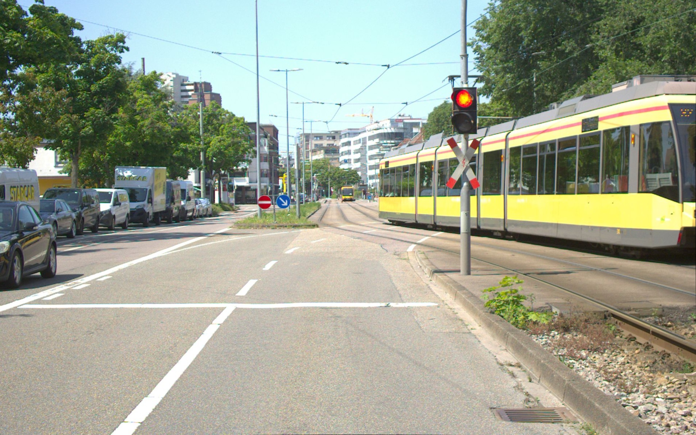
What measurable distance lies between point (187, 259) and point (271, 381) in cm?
1814

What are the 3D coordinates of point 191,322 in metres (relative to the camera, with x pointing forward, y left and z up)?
(14.52, 1.80, -1.27)

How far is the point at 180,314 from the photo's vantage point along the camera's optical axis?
51.0 ft

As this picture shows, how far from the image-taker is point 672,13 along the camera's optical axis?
185 feet

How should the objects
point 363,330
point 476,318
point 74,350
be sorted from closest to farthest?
point 74,350, point 363,330, point 476,318

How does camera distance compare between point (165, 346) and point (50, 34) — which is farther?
point (50, 34)

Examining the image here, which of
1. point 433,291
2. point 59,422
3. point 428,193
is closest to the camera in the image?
point 59,422

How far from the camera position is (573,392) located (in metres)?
9.07

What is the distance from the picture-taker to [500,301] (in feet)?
51.3

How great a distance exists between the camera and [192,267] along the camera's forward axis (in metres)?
25.0

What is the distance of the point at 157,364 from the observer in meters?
11.0

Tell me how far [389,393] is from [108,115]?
5240 centimetres

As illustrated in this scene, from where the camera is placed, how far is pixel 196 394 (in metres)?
9.37

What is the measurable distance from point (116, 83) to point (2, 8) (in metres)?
22.9

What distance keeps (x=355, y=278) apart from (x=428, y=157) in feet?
85.2

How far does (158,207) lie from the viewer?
64.0 meters

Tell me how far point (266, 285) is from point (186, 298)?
2.47 m

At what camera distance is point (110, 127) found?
6090cm

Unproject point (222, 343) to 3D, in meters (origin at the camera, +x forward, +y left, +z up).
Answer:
(12.63, 1.26, -1.32)

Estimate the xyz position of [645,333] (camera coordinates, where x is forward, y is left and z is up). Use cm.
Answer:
(1286, -311, -124)

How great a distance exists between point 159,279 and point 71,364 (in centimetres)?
1073

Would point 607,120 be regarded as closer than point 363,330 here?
No

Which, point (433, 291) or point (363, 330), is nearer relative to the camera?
point (363, 330)
